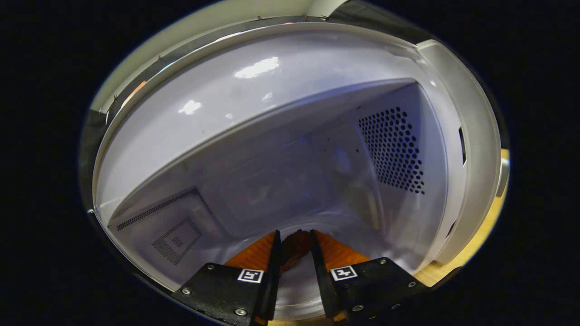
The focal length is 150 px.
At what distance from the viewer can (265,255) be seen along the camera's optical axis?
3.38 inches

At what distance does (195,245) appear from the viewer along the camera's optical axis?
0.191 metres

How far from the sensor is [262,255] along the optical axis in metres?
0.085

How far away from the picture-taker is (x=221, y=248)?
0.795 feet

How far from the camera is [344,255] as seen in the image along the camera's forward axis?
3.01 inches

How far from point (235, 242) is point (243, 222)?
0.070m

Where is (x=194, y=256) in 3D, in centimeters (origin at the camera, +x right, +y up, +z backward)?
(-17.6, -18.4, -16.1)

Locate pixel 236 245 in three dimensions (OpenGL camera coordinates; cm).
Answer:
(-12.6, -20.6, -26.6)

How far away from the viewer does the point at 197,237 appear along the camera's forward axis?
8.32 inches

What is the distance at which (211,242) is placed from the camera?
0.235m

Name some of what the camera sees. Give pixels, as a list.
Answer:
- food (294, 251)
- oven (290, 149)

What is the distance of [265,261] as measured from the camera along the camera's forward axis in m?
0.078
